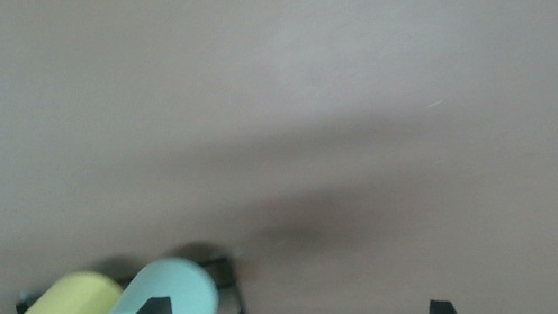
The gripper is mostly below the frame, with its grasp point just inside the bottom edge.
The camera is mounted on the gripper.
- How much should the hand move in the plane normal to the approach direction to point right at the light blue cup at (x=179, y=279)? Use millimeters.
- 111 mm left, 63 mm down.
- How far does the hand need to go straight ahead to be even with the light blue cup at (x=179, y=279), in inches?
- 7.0 in.
